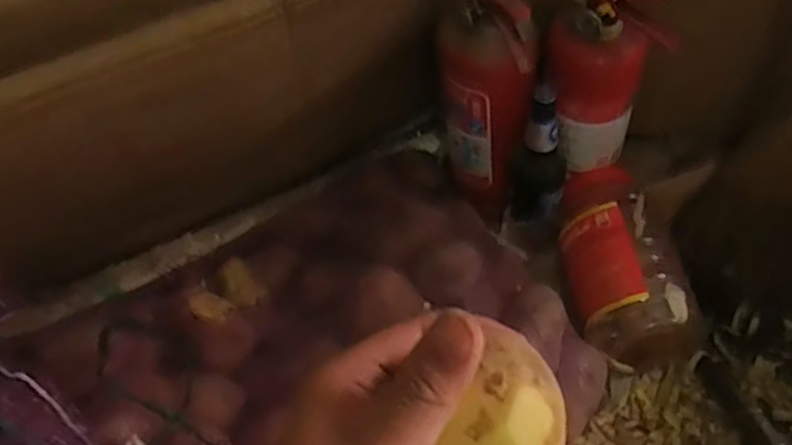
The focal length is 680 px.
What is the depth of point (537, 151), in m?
0.789
